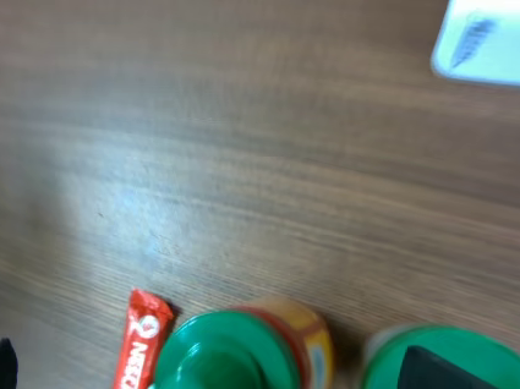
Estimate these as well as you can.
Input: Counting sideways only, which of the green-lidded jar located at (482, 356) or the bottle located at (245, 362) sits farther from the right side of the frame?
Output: The bottle
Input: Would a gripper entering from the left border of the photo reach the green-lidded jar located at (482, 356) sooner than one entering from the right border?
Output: No
